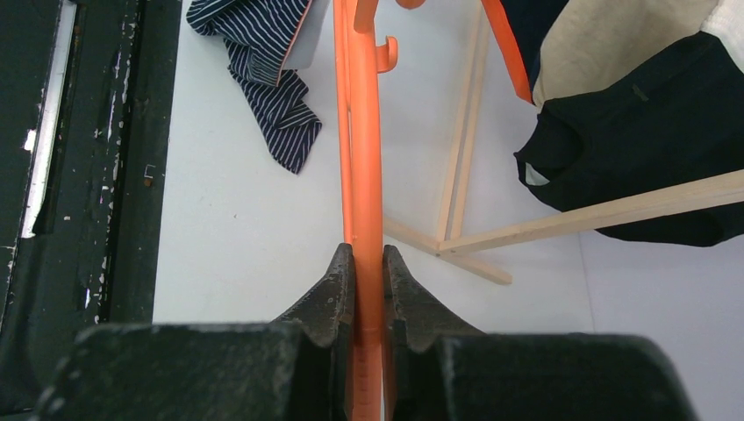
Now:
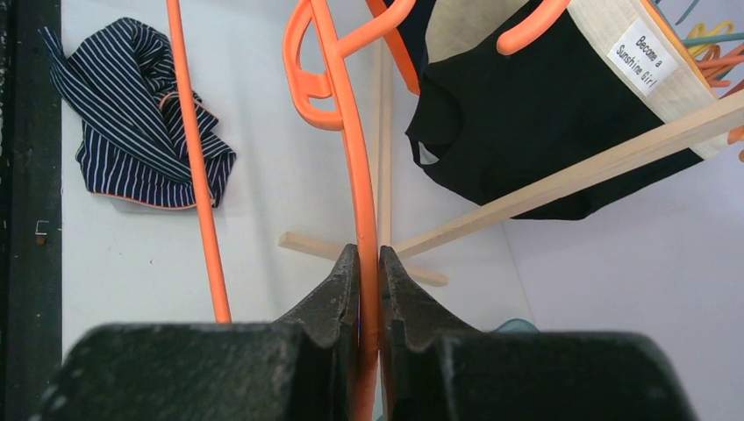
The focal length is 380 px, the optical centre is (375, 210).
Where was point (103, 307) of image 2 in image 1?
[191, 251]
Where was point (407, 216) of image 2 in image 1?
[480, 208]
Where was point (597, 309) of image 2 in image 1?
[675, 340]
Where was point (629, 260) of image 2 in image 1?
[726, 295]
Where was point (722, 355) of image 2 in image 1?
out of view
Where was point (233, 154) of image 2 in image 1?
[319, 124]
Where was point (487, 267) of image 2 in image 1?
[555, 274]
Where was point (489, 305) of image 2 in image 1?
[551, 313]
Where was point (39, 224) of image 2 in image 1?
[147, 167]
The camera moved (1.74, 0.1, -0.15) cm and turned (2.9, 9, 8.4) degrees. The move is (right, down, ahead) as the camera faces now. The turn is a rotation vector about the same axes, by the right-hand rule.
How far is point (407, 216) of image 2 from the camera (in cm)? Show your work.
In image 1: (480, 208)
Lens distortion: small
With the camera's turn undone = (480, 208) rotated by (-2.9, -9, -8.4) degrees = (418, 216)
Disparity in x = 418 - 407 = 11 px
Pixels from centre = 418 - 375 = 43 px
Depth = (focal length × move right - pixels from centre × move ahead) / disparity = (380 × 1.74 - 43 × (-0.15)) / 11 = (661.2 - (-6.45)) / 11 = 667.65 / 11 = 60.7 cm
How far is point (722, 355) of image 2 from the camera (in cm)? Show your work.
In image 1: out of view, so can't triangulate
Depth by eye ≈ 52.4 cm
